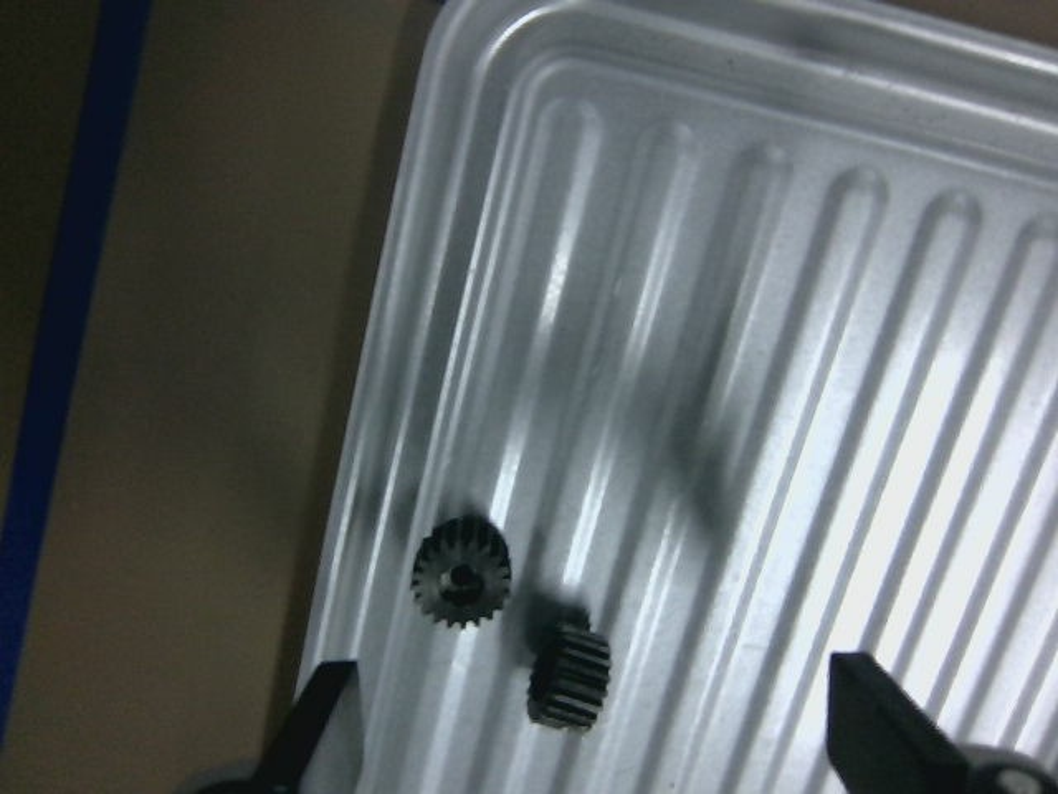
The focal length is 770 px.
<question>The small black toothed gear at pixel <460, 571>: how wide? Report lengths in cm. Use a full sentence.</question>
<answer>In reality, the small black toothed gear at pixel <460, 571> is 2.2 cm wide.</answer>
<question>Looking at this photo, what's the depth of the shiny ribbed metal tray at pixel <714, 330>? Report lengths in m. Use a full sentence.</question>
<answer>Measured from the camera, the shiny ribbed metal tray at pixel <714, 330> is 0.161 m away.</answer>
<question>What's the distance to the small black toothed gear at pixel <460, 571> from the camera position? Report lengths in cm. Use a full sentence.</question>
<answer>In camera coordinates, the small black toothed gear at pixel <460, 571> has a depth of 16.8 cm.</answer>
